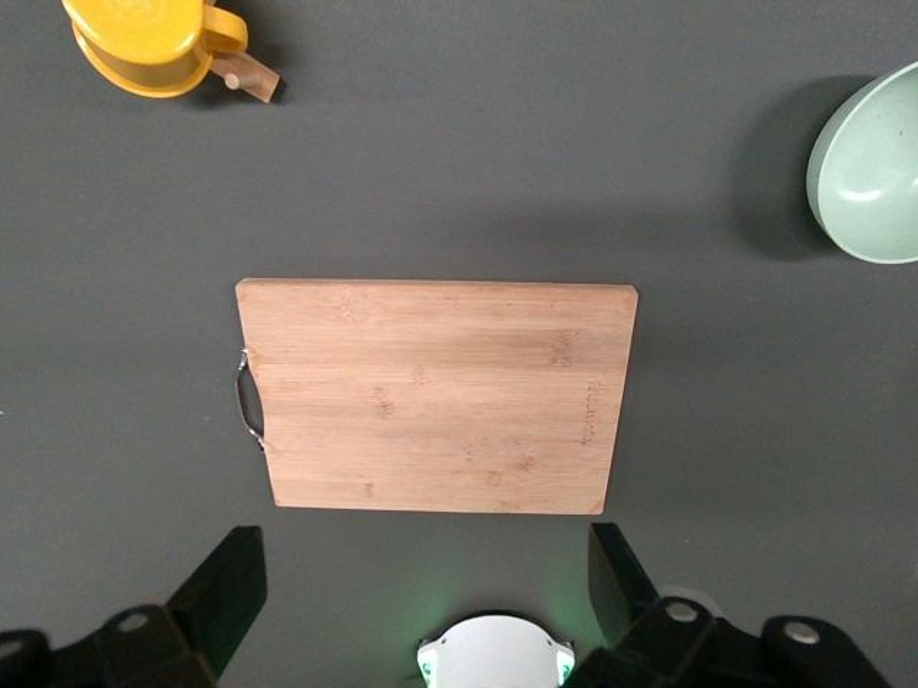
The real-world width of the bamboo cutting board located at [412, 394] is close to 324 mm.
Measured from the camera, the bamboo cutting board located at [412, 394] is 497 mm away.
